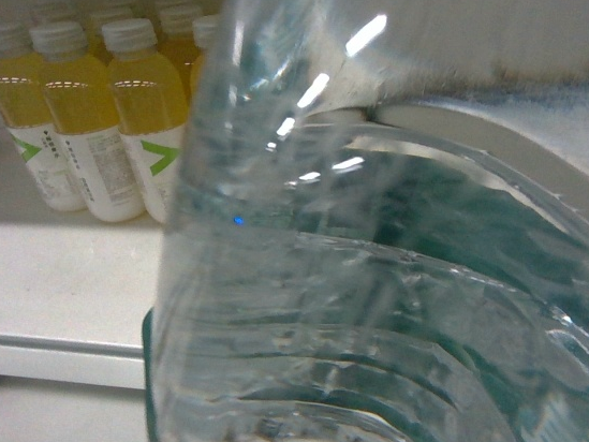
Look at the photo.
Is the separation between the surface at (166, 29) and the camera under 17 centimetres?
No
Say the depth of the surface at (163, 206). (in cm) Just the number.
41.4
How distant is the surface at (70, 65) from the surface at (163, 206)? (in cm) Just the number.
13.9
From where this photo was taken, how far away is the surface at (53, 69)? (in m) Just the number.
0.374
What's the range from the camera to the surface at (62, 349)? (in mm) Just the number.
332
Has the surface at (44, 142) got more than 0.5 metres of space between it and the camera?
No
